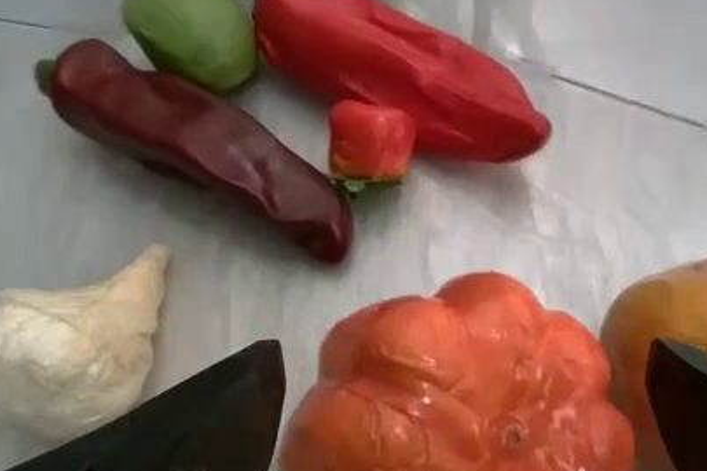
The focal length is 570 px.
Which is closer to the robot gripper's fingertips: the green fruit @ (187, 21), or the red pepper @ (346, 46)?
the red pepper

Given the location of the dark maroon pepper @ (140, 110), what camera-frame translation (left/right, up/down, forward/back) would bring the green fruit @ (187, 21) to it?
1.0 centimetres to the left, 3.6 centimetres down, 1.4 centimetres back

